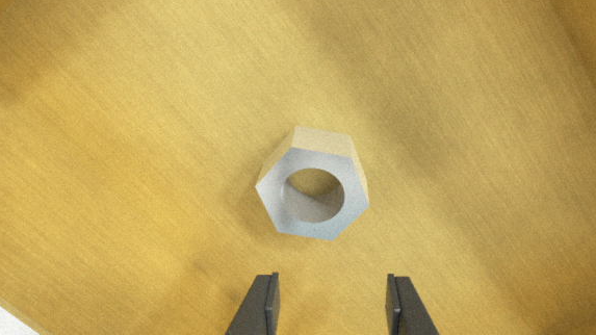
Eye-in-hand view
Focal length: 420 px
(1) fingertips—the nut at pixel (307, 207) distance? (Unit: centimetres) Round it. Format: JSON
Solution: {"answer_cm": 4}
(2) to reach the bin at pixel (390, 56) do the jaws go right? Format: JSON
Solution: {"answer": true}
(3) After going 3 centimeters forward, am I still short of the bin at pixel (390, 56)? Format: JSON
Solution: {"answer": true}
